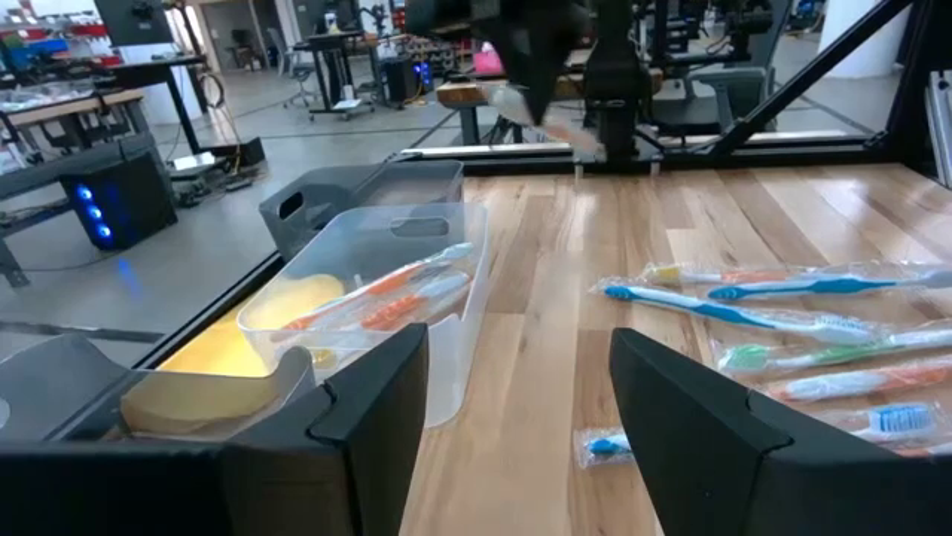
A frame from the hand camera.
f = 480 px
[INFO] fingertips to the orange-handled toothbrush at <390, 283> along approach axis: 10in.
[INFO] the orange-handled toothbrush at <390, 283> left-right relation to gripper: Left.
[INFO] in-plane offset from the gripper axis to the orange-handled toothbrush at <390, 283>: Left 3in, down 3in.
